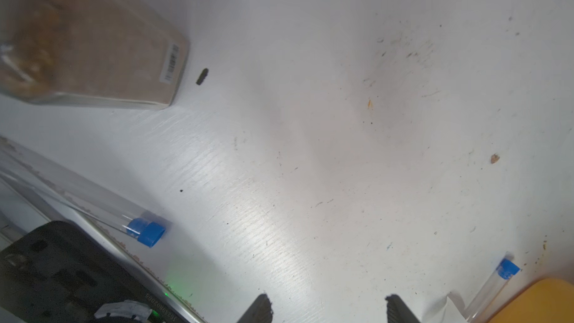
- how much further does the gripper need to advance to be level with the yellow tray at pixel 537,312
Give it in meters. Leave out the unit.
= 0.102
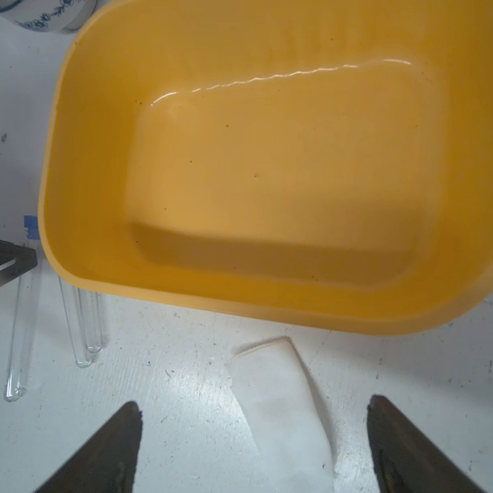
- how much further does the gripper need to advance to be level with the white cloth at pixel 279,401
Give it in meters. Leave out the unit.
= 0.055
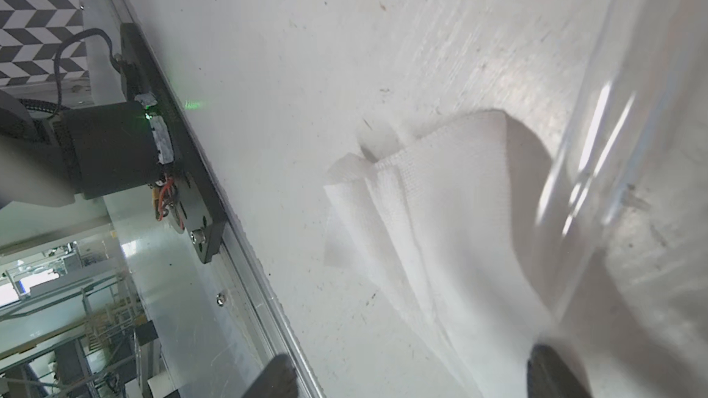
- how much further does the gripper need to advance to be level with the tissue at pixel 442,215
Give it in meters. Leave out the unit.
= 0.035
